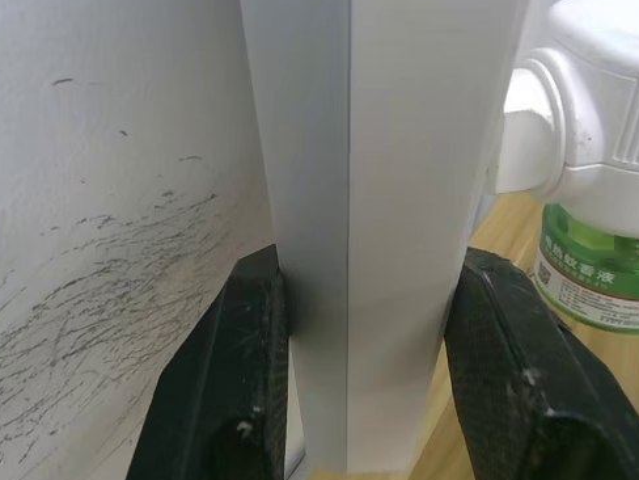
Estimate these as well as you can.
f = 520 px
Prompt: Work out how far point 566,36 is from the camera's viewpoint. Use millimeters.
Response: Approx. 103mm

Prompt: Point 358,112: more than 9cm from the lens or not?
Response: No

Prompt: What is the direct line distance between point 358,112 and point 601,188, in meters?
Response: Approx. 0.073m

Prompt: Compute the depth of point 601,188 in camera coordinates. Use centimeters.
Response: Approx. 10.7cm

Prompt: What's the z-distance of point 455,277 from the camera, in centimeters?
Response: Approx. 7.8cm

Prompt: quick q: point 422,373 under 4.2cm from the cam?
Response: No

